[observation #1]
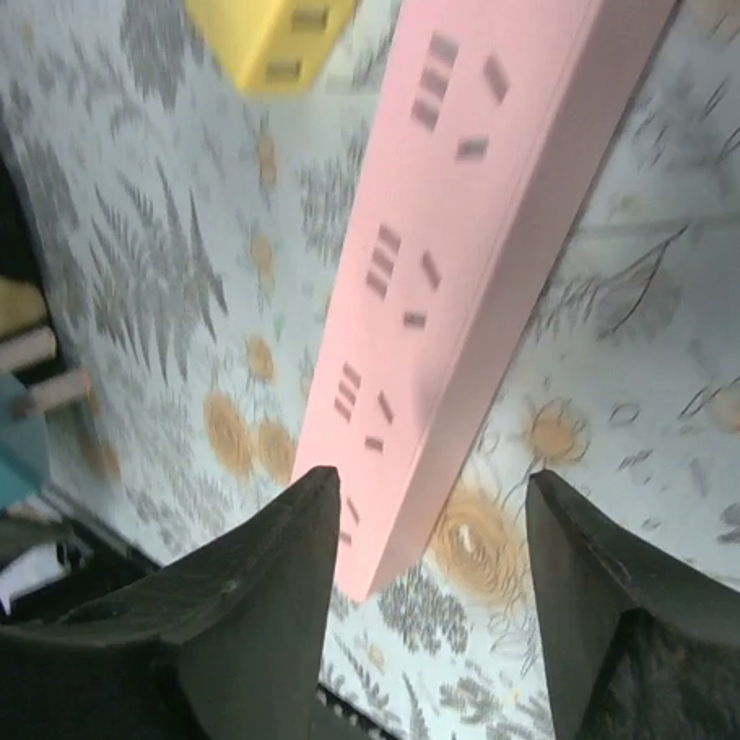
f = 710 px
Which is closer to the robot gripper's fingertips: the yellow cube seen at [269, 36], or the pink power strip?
pink power strip
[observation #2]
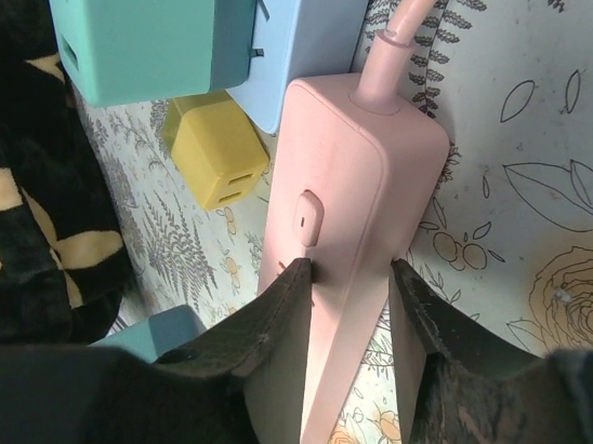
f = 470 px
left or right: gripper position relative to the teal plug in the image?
right
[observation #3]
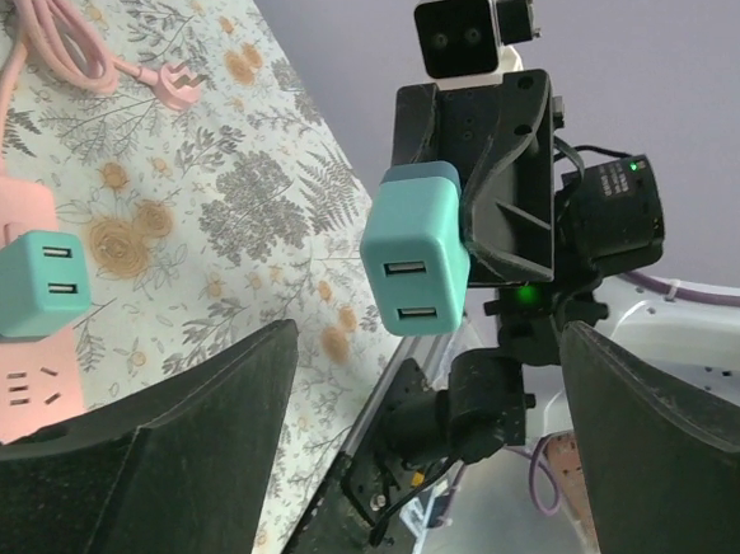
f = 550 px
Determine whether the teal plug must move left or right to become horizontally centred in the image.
right
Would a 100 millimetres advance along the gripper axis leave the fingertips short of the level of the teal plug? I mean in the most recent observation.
nope
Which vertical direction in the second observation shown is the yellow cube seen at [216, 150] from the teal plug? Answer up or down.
down
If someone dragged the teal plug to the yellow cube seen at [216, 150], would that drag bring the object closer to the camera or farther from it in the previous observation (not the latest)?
farther
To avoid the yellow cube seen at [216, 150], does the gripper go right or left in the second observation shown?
right
